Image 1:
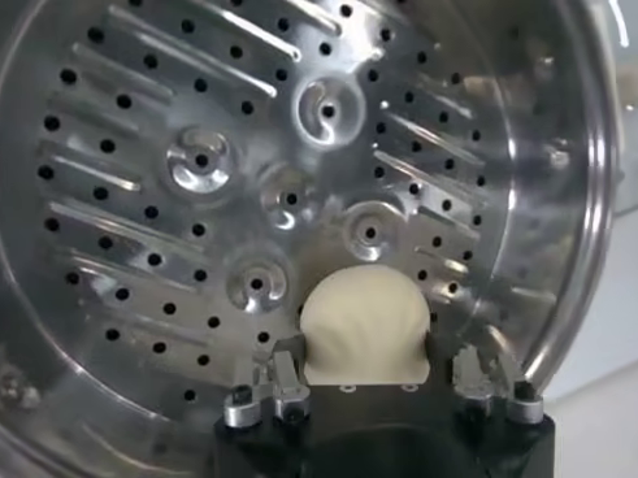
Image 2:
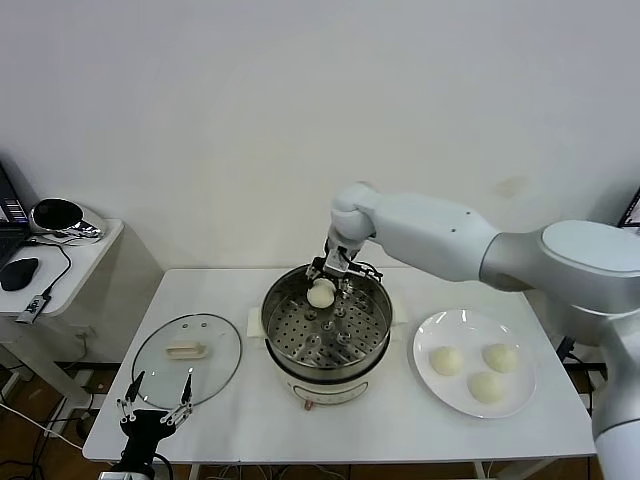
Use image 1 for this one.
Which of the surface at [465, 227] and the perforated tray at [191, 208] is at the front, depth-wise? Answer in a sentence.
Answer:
The perforated tray at [191, 208] is the nearer one.
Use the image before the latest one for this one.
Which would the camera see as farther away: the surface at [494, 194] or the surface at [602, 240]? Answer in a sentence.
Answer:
The farther one is the surface at [494, 194].
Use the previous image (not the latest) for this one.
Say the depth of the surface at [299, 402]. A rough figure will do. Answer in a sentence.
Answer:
The surface at [299, 402] sits about 15 centimeters away.
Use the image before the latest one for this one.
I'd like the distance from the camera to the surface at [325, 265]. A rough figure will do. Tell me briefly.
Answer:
25 centimeters or so.
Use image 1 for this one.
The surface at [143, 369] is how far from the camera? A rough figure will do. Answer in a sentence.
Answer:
I'd say 24 centimeters.
